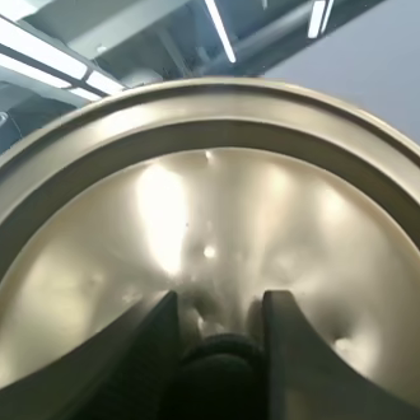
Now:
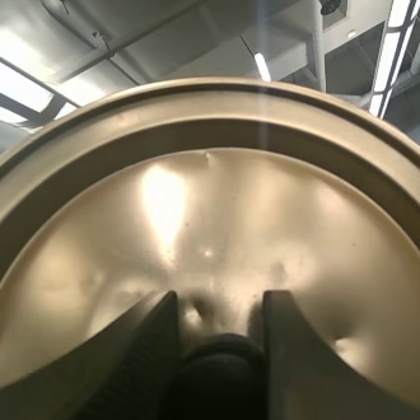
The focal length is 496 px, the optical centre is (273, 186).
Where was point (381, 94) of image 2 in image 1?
[323, 0]
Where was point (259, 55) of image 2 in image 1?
out of view
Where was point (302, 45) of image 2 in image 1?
out of view
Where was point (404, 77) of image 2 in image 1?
out of view
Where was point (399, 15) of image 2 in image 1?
out of view
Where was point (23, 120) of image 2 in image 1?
out of view
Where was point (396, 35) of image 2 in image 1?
out of view
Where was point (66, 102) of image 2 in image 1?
out of view
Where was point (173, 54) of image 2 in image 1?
out of view
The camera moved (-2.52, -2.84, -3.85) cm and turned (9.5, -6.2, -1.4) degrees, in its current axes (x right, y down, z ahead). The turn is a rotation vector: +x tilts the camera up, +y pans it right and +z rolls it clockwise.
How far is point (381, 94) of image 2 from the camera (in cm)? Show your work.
Match in image 1: (323, 0)
Lens distortion: small
Without the rotation = (323, 0) rotated by (-9.5, 6.2, 1.4) degrees = (378, 89)
Parallax in y = 89 - 94 = -5 px, too small to triangulate
Depth ≈ 281.4 cm
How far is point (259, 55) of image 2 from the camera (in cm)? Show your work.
Match in image 1: out of view, so can't triangulate
Depth ≈ 238.8 cm
